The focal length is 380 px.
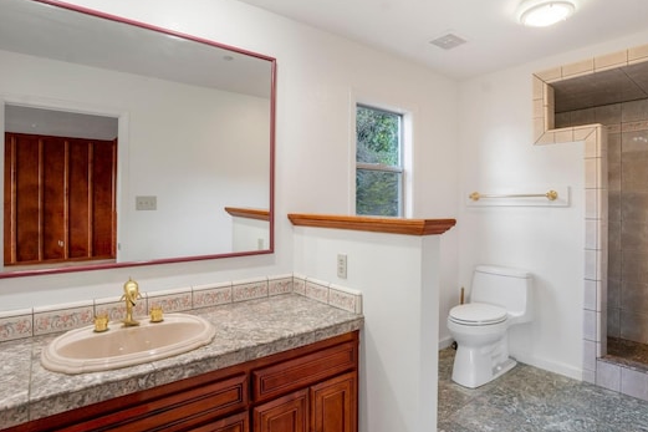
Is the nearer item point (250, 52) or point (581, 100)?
point (250, 52)

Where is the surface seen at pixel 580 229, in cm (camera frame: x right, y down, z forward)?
(186, 10, 266)

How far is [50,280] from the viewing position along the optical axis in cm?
164

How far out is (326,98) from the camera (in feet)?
8.06

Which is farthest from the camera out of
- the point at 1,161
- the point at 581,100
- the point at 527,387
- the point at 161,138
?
the point at 581,100

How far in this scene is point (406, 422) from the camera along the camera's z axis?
166 cm

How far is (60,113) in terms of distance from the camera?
167cm

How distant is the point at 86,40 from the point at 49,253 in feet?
3.05

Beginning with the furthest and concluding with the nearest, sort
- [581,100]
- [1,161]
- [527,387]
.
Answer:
[581,100] > [527,387] > [1,161]

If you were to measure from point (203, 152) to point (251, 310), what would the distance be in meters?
0.84

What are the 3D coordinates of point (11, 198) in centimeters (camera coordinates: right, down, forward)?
(-125, -7, 161)

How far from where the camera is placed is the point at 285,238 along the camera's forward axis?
89.1 inches

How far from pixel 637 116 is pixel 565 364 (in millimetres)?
2095

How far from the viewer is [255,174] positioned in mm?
2164

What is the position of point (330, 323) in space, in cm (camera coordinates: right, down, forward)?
(3, 47, 169)

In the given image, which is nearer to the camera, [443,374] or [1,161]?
[1,161]

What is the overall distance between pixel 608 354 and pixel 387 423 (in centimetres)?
207

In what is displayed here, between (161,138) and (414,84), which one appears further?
(414,84)

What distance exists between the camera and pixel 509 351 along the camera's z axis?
10.0 feet

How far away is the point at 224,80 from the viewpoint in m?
2.08

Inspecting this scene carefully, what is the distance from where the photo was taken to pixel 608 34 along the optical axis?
2.39 meters

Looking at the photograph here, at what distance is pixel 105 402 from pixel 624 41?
3416mm

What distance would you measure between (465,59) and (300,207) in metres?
1.80
